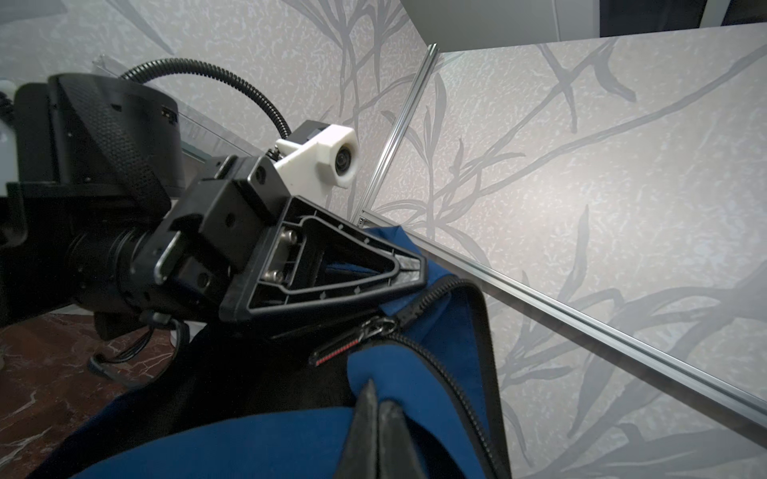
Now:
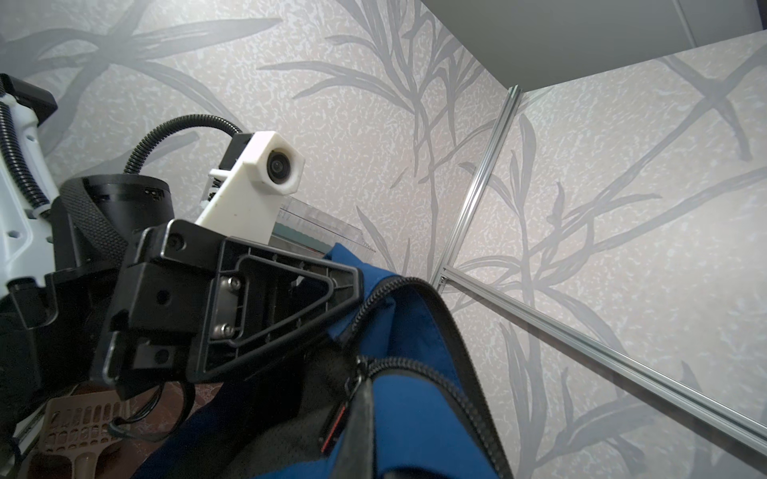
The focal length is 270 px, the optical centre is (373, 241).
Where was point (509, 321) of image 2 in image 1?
hidden
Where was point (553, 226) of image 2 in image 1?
[453, 175]
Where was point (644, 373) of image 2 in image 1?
[500, 278]
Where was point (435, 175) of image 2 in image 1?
[359, 118]
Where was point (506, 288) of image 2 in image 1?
[414, 227]
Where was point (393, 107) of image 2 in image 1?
[321, 36]
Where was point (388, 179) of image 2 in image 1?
[313, 115]
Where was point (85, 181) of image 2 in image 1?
moved
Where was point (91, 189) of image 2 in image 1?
moved
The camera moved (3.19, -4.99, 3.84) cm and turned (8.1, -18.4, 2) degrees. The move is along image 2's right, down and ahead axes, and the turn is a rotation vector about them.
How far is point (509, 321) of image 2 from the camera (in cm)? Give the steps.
Match in image 1: hidden, so can't triangulate
Depth by eye ≈ 64.1 cm
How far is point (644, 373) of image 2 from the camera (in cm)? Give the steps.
Match in image 1: (500, 278)
Lens distortion: small, but non-square pixels can throw off triangulation
Depth by eye ≈ 40.7 cm
